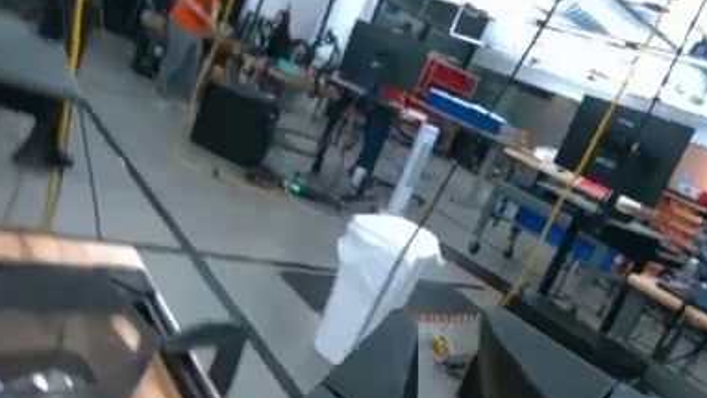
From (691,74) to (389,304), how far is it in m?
3.255

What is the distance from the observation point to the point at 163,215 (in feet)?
10.977

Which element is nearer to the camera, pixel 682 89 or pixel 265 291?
pixel 265 291

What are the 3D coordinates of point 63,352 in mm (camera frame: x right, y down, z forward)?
(-277, 148, 590)

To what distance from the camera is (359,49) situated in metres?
4.673

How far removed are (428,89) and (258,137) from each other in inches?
54.12

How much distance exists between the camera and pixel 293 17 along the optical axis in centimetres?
522.4

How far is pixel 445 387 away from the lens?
263.3cm

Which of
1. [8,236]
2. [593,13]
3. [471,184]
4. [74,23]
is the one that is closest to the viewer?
[8,236]

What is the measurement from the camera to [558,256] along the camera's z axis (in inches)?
131.91

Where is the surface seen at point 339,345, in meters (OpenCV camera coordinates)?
(-0.053, 0.607, 2.479)

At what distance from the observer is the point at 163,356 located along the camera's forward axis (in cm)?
64.2

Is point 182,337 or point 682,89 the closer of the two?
point 182,337

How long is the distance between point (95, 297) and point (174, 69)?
502.3 cm

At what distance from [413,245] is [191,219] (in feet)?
5.175

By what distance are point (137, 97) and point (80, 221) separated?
2.922 m

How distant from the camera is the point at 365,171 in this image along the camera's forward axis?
5.058 metres

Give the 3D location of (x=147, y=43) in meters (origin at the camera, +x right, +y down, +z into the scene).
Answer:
(-1.827, -1.382, 5.580)

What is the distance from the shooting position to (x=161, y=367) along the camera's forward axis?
63.2 centimetres

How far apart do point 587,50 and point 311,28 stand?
2.280 m

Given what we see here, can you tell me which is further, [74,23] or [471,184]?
[471,184]

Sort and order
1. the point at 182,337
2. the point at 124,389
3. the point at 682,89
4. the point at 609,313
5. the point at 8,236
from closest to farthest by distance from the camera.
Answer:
the point at 124,389 < the point at 182,337 < the point at 8,236 < the point at 609,313 < the point at 682,89

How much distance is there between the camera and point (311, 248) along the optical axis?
3.727m
